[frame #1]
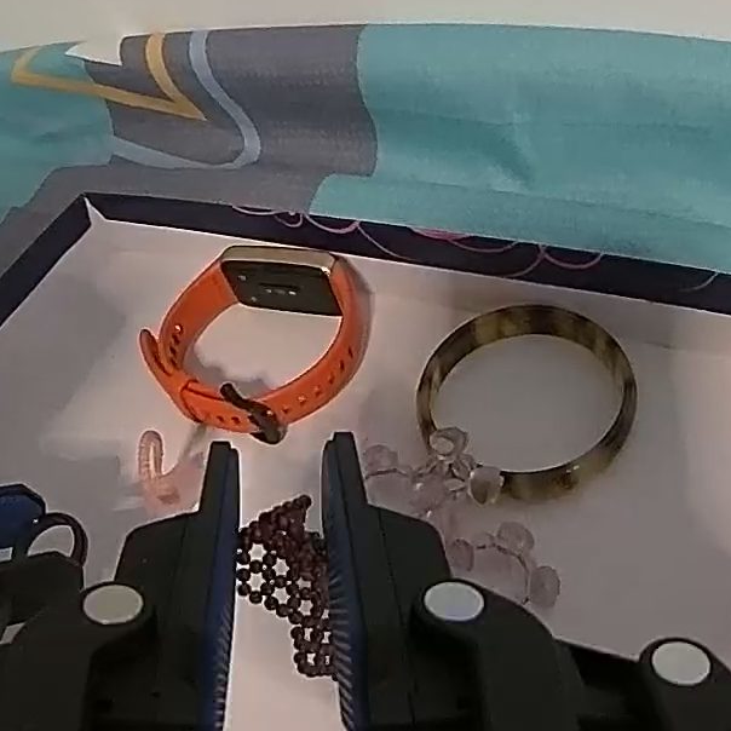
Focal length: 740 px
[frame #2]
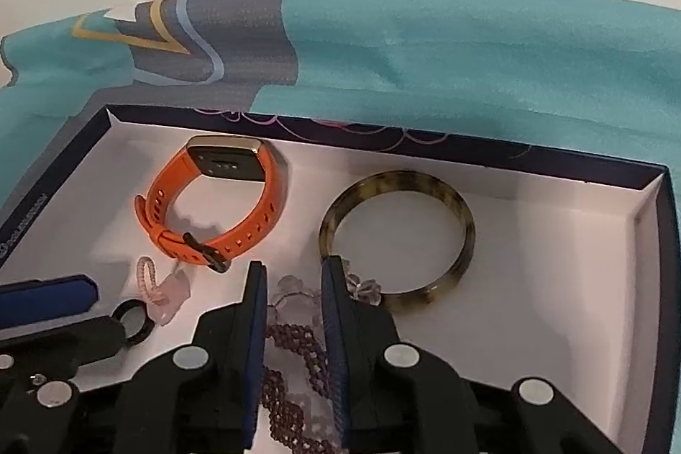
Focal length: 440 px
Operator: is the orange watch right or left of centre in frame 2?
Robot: Left.
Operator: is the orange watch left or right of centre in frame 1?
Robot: Left.
